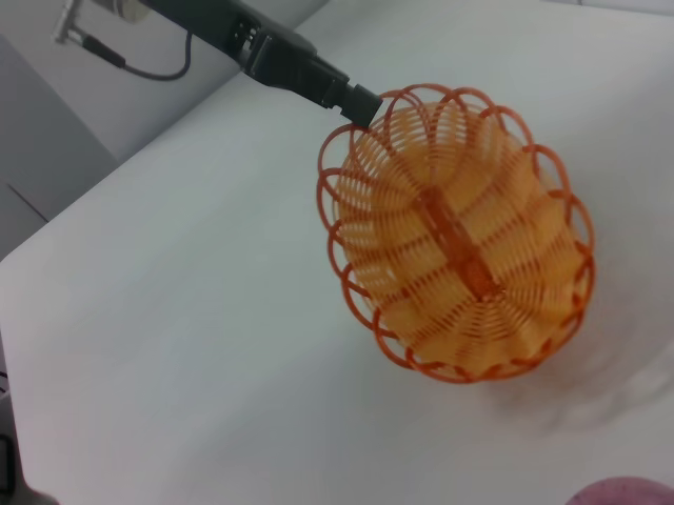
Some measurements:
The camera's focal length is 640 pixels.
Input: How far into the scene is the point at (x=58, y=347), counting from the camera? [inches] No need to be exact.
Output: Roughly 22 in.
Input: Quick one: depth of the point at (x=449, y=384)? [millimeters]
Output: About 349 mm from the camera.
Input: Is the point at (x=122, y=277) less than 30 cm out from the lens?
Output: no
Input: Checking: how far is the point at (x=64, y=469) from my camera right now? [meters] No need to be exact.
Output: Estimated at 0.45 m.
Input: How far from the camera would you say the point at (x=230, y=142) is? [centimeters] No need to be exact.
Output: That's 69 cm.
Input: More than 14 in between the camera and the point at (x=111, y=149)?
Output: yes
